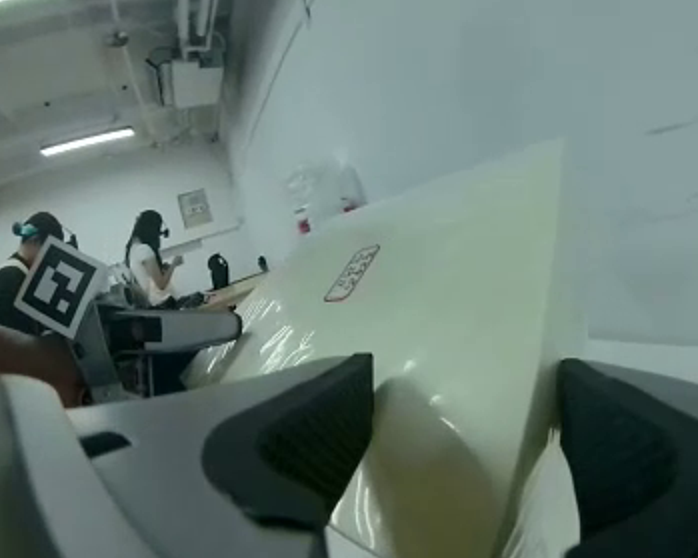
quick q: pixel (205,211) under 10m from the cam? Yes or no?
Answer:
Yes.
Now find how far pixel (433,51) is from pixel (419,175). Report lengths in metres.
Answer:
Roughly 0.382m.
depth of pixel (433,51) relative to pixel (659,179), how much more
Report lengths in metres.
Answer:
Roughly 0.335m.
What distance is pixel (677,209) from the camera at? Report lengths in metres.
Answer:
Roughly 0.302m.
